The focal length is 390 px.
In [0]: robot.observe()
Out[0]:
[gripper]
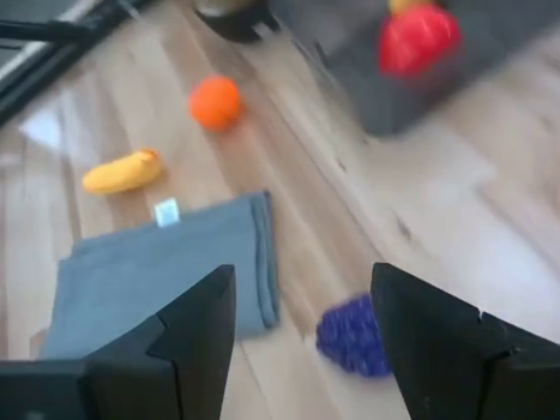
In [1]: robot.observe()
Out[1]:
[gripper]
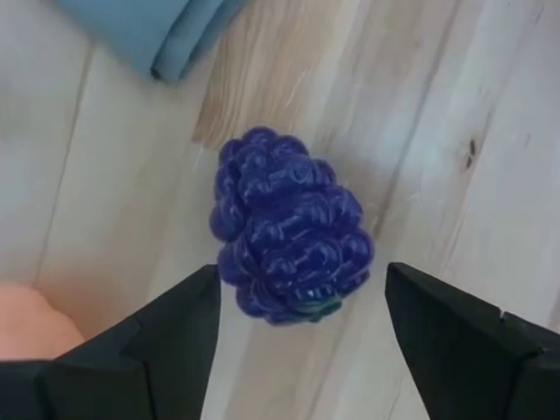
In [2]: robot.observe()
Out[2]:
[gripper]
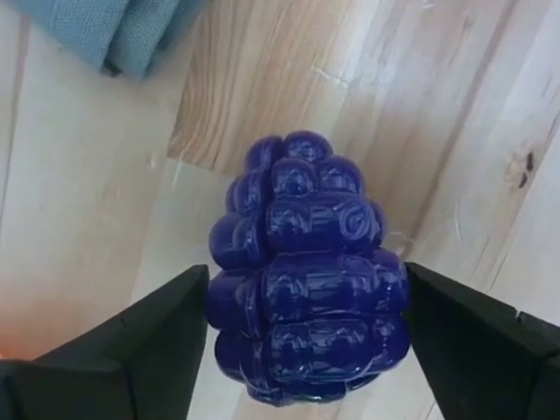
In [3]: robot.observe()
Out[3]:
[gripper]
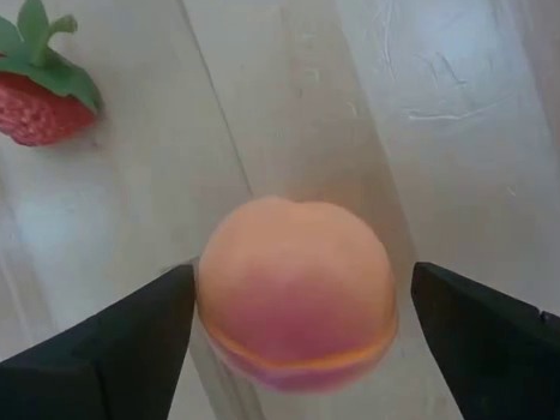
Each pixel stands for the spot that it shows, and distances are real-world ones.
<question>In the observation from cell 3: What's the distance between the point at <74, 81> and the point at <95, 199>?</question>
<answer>Around 43 mm.</answer>
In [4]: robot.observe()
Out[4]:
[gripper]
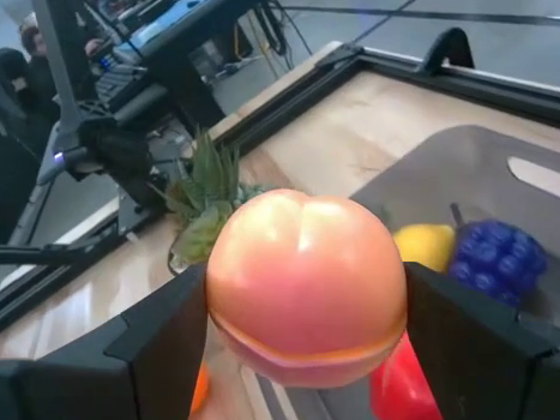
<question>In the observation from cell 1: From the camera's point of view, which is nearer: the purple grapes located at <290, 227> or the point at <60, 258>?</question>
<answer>The purple grapes located at <290, 227> are the nearer one.</answer>
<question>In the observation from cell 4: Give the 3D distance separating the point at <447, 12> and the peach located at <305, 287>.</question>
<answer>Looks like 3041 mm.</answer>
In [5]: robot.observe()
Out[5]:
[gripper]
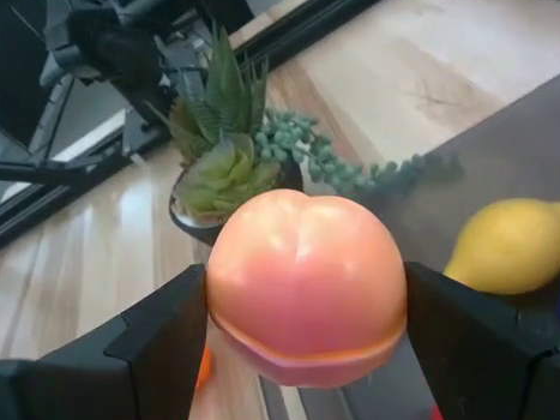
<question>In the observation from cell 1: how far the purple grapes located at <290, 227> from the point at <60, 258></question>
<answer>approx 99 mm</answer>
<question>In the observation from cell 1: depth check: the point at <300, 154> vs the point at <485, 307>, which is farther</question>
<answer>The point at <300, 154>, I'd say.</answer>
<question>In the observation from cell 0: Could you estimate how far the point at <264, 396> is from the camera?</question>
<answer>The point at <264, 396> sits about 270 mm away.</answer>
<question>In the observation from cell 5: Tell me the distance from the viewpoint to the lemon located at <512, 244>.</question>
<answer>174 mm from the camera.</answer>
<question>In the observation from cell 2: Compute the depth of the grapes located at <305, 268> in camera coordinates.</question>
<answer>79 mm.</answer>
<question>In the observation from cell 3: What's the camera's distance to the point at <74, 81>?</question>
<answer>I'd say 120 mm.</answer>
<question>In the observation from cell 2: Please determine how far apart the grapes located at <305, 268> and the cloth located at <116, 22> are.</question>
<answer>I get 70 mm.</answer>
